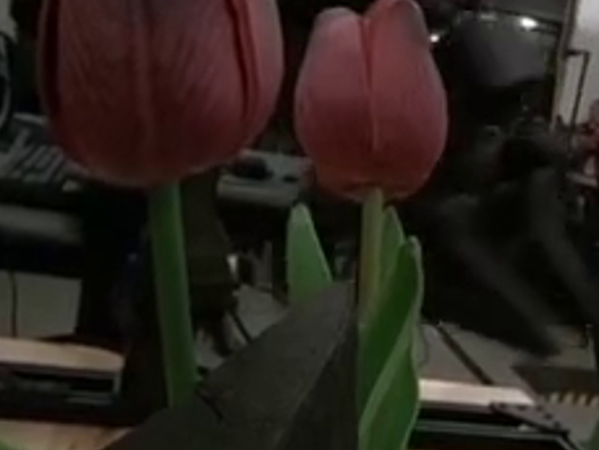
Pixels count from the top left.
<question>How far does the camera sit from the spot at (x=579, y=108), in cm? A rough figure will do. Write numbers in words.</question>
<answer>five hundred thirty centimetres</answer>
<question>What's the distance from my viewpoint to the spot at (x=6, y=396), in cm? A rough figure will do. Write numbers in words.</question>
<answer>seventy centimetres</answer>
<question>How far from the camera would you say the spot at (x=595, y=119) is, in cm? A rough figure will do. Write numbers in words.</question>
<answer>five hundred twenty-eight centimetres</answer>
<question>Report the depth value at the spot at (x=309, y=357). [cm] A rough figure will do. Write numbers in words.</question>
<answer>eight centimetres</answer>
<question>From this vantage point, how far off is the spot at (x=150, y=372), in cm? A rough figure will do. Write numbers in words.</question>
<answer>seventy-two centimetres</answer>
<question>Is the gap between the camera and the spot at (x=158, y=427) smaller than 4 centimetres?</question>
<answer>no</answer>
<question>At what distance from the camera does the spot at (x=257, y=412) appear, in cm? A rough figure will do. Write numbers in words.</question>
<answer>seven centimetres</answer>
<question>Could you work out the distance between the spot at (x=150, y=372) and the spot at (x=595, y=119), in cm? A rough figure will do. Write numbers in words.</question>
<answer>five hundred five centimetres</answer>
